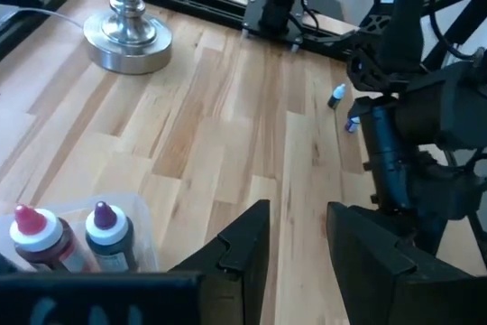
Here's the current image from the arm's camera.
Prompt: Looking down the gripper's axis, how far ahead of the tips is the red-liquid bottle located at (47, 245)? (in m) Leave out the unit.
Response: 0.080

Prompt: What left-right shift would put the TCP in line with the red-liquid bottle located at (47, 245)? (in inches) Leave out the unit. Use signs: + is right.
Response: -7.0

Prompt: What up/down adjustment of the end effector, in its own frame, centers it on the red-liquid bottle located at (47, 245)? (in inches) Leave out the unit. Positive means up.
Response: -2.8

